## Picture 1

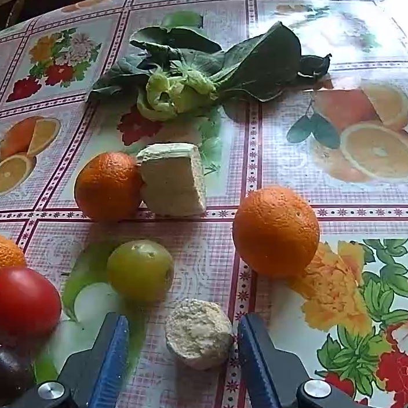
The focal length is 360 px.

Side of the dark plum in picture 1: left.
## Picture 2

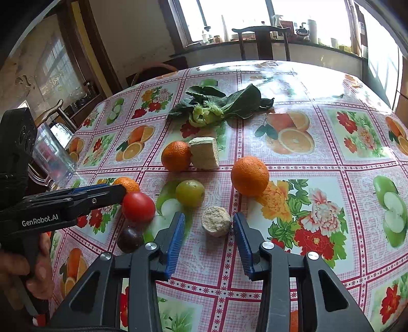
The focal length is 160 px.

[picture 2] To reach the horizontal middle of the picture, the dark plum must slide right.
